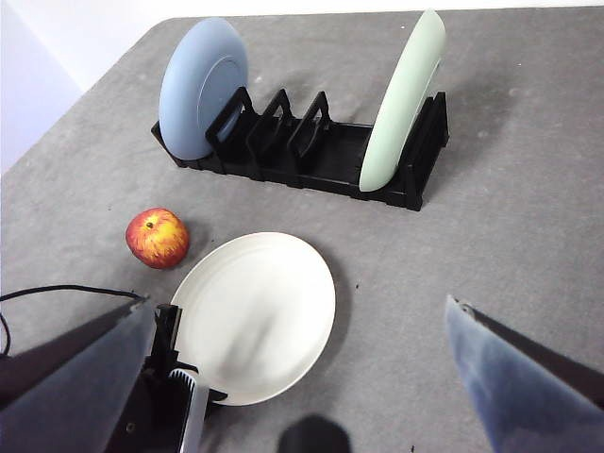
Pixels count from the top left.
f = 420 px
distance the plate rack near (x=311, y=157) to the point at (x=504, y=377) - 0.53 meters
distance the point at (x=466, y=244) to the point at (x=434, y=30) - 0.22 meters
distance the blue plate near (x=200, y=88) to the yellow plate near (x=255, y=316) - 0.29 meters
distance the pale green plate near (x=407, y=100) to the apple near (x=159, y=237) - 0.33 meters
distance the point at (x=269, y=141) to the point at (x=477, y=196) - 0.30 meters
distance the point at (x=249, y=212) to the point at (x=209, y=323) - 0.16 meters
